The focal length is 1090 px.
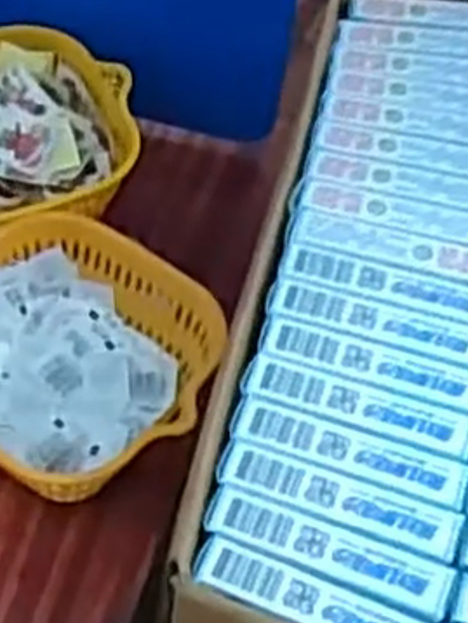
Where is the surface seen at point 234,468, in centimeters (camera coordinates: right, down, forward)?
(0.0, 6.1, 42.1)

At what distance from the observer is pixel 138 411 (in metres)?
0.538

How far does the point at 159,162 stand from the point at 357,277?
0.247m

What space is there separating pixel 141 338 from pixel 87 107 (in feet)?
0.513

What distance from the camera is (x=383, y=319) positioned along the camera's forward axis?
0.466m

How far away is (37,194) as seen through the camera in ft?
1.988

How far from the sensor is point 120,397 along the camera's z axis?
54.3 cm

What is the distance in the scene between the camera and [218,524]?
1.340 feet

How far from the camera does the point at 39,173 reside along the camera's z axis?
606mm

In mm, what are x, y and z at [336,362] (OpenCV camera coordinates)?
(41, 22, 451)

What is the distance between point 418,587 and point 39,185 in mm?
320

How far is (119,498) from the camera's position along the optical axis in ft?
1.717

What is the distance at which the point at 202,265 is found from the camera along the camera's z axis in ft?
2.135

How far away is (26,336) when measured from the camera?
22.26 inches

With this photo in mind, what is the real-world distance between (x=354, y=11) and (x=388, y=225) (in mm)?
153

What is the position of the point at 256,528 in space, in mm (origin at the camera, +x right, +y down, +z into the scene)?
(8, 82, 408)
